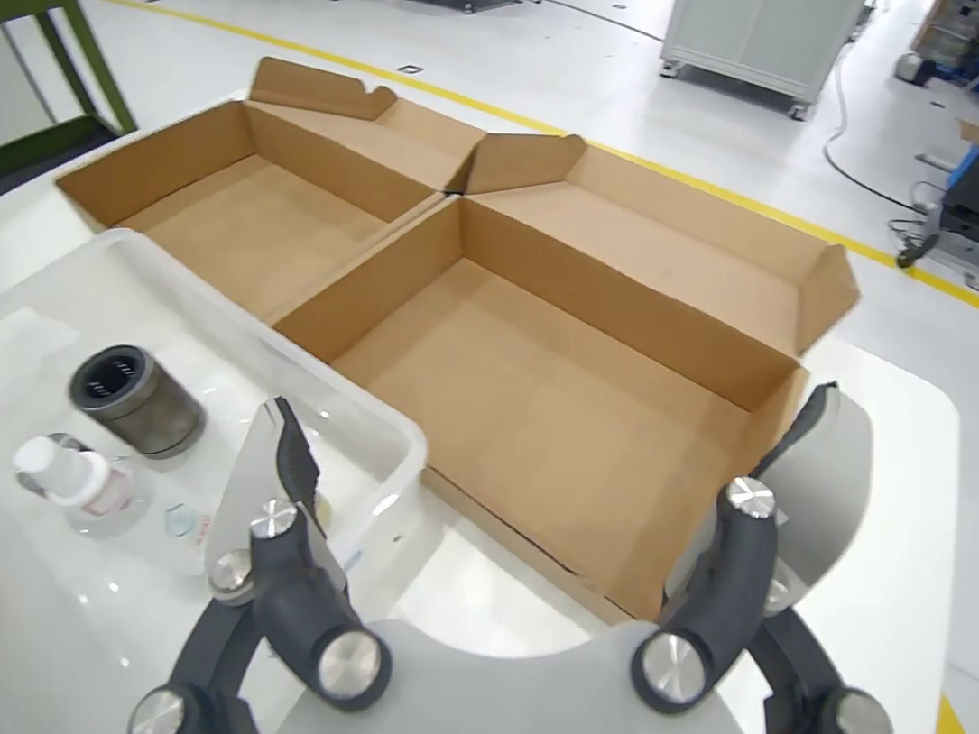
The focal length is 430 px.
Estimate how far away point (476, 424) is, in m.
0.336
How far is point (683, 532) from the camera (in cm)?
29.9
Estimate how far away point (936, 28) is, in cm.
275.4
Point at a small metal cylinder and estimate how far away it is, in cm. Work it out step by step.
Position in the image: (123, 389)
Edges: (116, 434), (163, 367)
Size in the image = √((163 − 116)² + (434 − 367)²) = 82 px
True size ≈ 5.2 cm
Depth = focal length × true size ÷ size in the image = 430 × 5.2 ÷ 82 = 27.3 cm
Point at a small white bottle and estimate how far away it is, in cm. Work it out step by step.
Position in the image: (106, 498)
Edges: (98, 538), (130, 461)
Size in the image = √((130 − 98)² + (538 − 461)²) = 83 px
True size ≈ 5.4 cm
Depth = focal length × true size ÷ size in the image = 430 × 5.4 ÷ 83 = 28.0 cm
